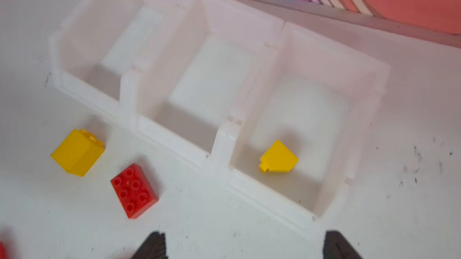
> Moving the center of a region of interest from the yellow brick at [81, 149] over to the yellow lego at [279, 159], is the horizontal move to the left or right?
right
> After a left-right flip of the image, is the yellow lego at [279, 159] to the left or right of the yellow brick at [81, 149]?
left
